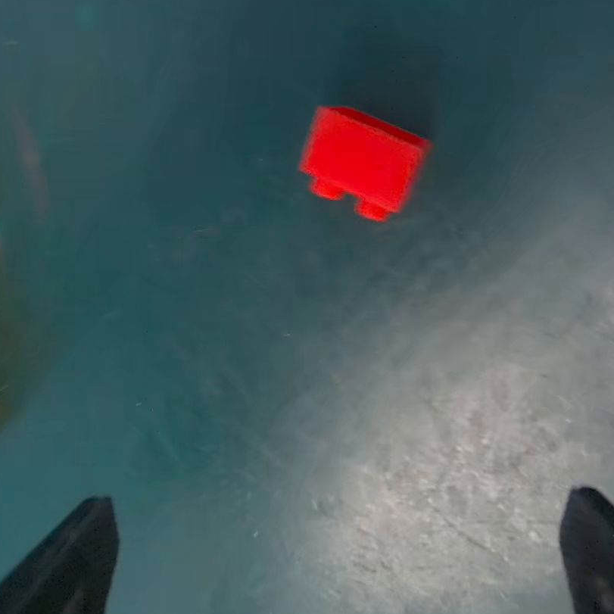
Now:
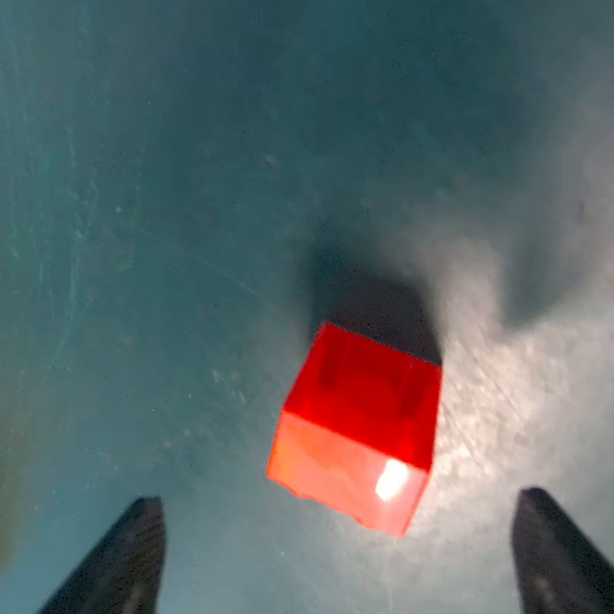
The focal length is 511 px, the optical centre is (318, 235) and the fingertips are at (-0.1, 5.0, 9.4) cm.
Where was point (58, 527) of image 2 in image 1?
[95, 330]
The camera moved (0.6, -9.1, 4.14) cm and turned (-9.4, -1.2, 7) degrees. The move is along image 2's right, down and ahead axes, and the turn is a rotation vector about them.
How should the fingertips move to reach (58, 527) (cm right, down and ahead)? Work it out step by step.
Match in image 1: (95, 330)
Lens distortion: small
Corrected for the turn = (95, 330) rotated by (9.4, 1.2, -7) degrees = (120, 270)
Shift in y = 270 - 527 = -257 px
Pixels from centre = 270 - 235 = 35 px
Depth = (focal length × move down - pixels from centre × move ahead) / shift = (511 × (-9.1) - 35 × 4.14) / (-257) = (-4650.1 - 144.9) / (-257) = -4795 / (-257) = 18.7 cm
Right of the camera ≈ -9.6 cm
Down from the camera ≈ 10.1 cm
From the fingertips = (right, down, depth) - fingertips = (-9.6, 10.1, 18.7) - (-0.1, 5.0, 9.4) = (-9.5, 5.1, 9.3) cm
Between the fingers? no
